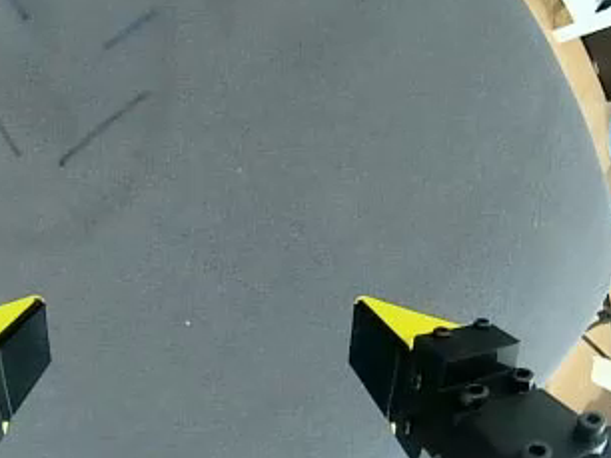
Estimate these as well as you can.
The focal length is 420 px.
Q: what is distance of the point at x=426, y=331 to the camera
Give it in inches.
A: The camera is 3.6 in from the point at x=426, y=331.
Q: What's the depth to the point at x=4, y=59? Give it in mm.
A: The point at x=4, y=59 sits about 164 mm away.
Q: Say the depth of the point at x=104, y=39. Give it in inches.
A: 7.1 in from the camera.
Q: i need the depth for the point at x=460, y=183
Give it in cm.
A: 25.4 cm.
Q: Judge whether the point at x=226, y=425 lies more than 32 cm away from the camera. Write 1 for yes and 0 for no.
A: 0
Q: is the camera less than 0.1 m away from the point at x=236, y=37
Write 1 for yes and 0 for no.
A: 0
